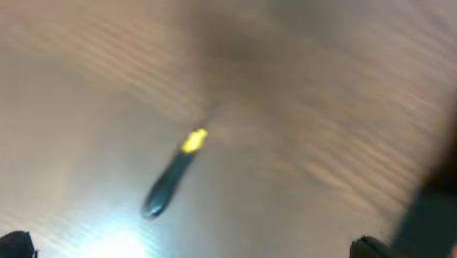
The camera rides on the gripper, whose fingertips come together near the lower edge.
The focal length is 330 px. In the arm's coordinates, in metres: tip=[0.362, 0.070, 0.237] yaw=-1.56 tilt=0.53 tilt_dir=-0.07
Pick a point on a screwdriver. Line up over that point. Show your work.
Screwdriver: at (163, 190)
Spot straight below the gripper: (181, 187)
Error right in the image ~ -0.018 m
Error up in the image ~ -0.002 m
Image right, in the arm's axes = (cos(yaw), sin(yaw)) = (cos(-1.56), sin(-1.56)) = (0.011, -1.000)
Image up, in the arm's axes = (-sin(yaw), cos(yaw)) = (1.000, 0.011)
Move = error right * image right + error up * image up = -0.018 * (0.011, -1.000) + (-0.002) * (1.000, 0.011) = (-0.002, 0.018) m
New position = tip + move = (0.362, 0.070) + (-0.002, 0.018) = (0.360, 0.088) m
Distance to move = sqrt((-0.002)**2 + 0.018**2) = 0.018 m
Lined up to begin with (within 0.02 m)? 0.018 < 0.02, so yes
